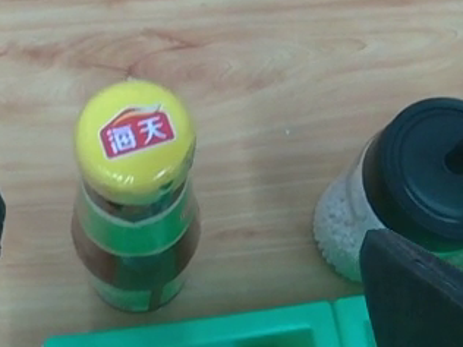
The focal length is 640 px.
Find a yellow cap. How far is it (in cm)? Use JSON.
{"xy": [132, 129], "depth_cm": 16.8}
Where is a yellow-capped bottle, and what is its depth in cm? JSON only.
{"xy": [136, 210], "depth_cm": 18.4}
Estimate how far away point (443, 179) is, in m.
0.25
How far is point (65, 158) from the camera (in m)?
0.36
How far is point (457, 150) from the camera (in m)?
0.24
